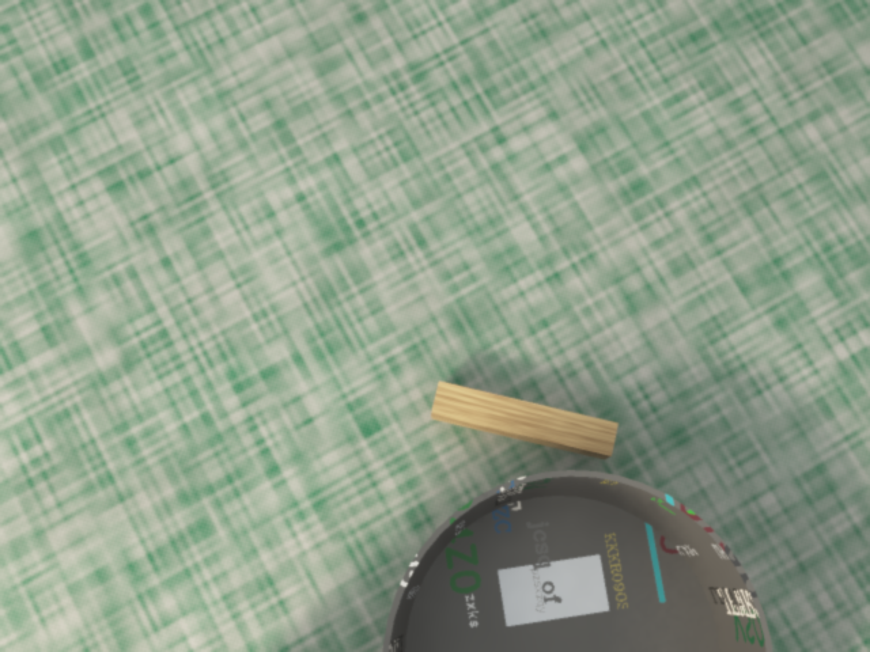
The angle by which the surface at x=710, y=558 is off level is 85 degrees.
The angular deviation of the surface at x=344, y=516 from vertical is 90 degrees.
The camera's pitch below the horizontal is 79 degrees.
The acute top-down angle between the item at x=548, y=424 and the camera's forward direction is 77 degrees.
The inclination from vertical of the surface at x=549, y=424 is 90 degrees.
